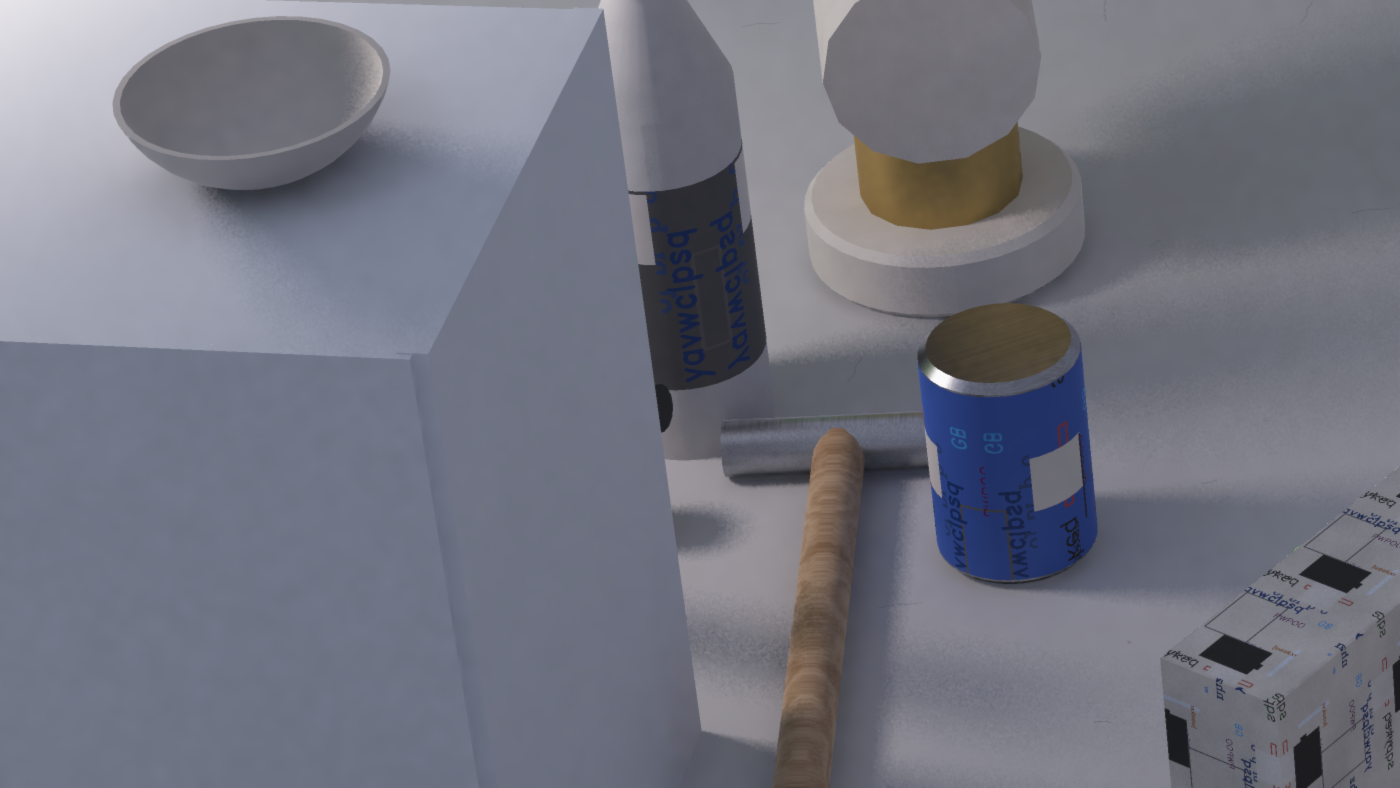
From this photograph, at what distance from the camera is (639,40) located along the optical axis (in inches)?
112.02

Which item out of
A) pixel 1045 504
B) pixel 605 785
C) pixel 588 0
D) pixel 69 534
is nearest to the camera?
pixel 69 534

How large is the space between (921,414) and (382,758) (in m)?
0.516

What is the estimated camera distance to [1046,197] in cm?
304.9

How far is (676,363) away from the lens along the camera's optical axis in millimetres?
2923

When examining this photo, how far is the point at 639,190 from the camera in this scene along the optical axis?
287.3 centimetres

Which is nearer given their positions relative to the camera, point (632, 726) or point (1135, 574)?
point (632, 726)

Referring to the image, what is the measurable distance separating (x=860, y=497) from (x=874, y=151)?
0.640ft

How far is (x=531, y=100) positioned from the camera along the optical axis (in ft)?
8.242

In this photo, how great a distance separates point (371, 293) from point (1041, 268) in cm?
69.7

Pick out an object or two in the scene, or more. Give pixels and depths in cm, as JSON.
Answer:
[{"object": "can", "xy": [1008, 443], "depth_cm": 279.1}]

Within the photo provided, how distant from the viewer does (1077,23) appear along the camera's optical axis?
3.258 metres

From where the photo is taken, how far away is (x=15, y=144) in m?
2.529

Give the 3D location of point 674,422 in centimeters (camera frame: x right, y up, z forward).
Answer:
(-1.2, -1.3, 294.2)

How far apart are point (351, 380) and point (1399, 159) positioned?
0.888 meters

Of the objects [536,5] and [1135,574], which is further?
[536,5]

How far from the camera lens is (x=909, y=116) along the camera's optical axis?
9.780 ft

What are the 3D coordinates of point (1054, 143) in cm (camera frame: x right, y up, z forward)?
(17.6, 12.5, 309.6)
